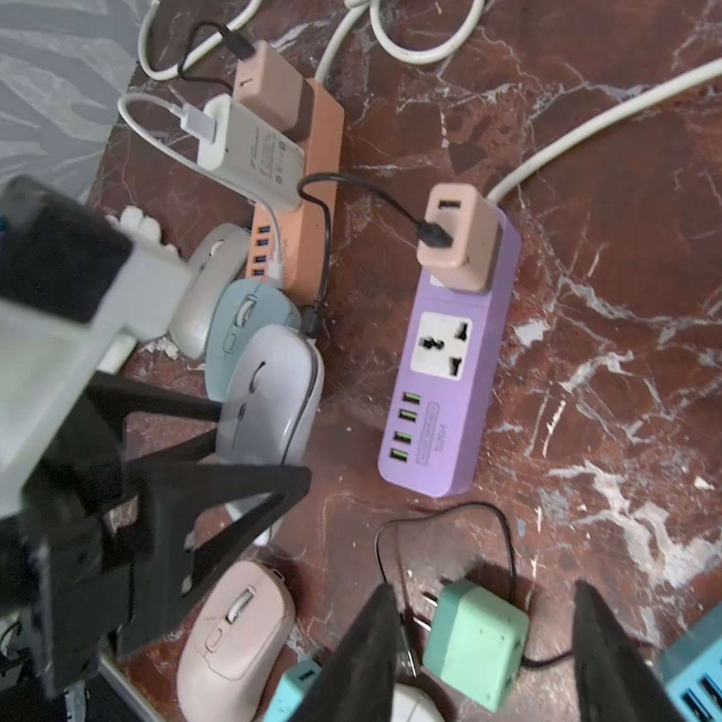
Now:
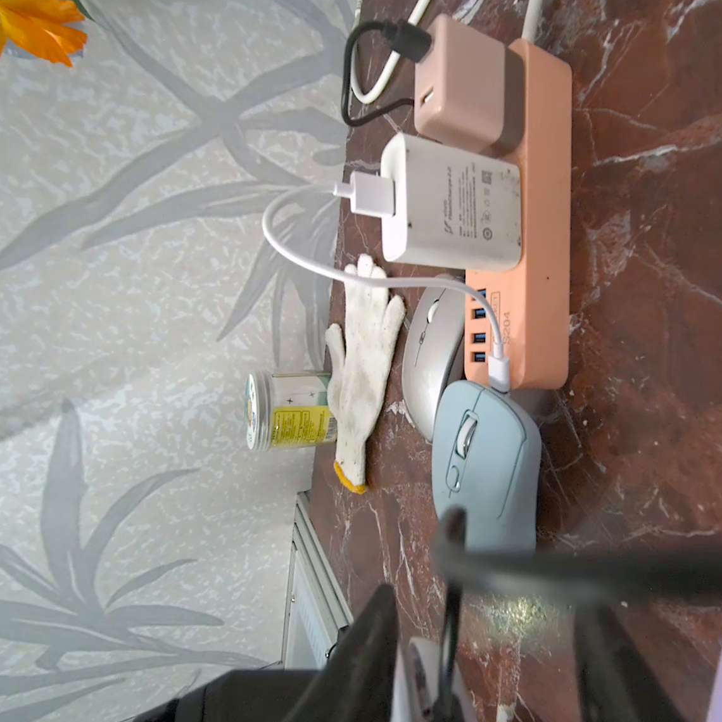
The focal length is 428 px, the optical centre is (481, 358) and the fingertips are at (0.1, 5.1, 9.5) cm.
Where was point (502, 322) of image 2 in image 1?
[282, 241]
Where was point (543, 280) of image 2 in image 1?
[314, 226]
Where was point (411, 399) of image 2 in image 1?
[178, 332]
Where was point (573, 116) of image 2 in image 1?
[343, 136]
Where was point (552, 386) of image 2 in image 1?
[312, 298]
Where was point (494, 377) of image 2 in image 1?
[272, 276]
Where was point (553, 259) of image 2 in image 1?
[322, 213]
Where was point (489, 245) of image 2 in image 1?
[279, 188]
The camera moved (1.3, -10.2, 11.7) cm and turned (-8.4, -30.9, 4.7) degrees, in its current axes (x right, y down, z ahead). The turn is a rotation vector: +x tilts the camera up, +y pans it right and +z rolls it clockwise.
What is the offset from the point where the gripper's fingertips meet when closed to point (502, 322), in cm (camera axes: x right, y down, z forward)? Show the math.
Match in image 1: (282, 241)
Lens distortion: small, but non-square pixels can throw off triangulation
Depth ~ 21.4 cm
Right of the camera = (x - centre x) * depth / focal length = (502 - 481) * 21.4 / 428 = 1.1 cm
Down from the camera = (y - centre y) * depth / focal length = (322 - 358) * 21.4 / 428 = -1.8 cm
From the fingertips = (right, down, depth) - fingertips = (1.1, -1.8, 21.4) - (0.1, 5.1, 9.5) = (1.0, -6.9, 11.9) cm
Between the fingers? no
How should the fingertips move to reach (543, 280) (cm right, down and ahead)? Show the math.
Match in image 1: (314, 226)
Lens distortion: small, but non-square pixels can throw off triangulation
Depth ~ 20.8 cm
Right of the camera ~ 3.0 cm
Down from the camera ~ -3.5 cm
From the fingertips = (right, down, depth) - fingertips = (3.0, -3.5, 20.8) - (0.1, 5.1, 9.5) = (2.9, -8.6, 11.3) cm
Between the fingers? no
